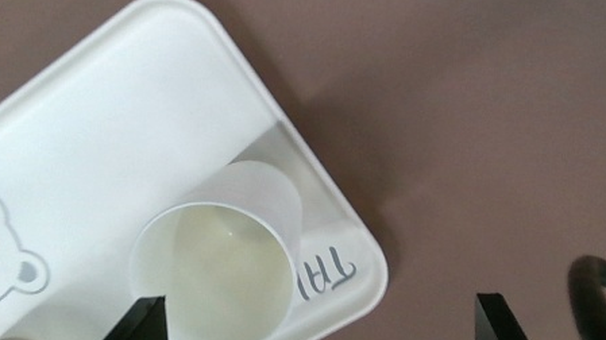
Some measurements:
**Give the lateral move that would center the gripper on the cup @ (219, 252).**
6.5 cm left

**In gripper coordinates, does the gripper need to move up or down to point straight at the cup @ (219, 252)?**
down

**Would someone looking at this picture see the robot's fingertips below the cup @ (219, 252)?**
yes

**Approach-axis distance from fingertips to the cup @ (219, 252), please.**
13.0 cm

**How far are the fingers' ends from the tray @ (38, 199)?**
23.9 cm

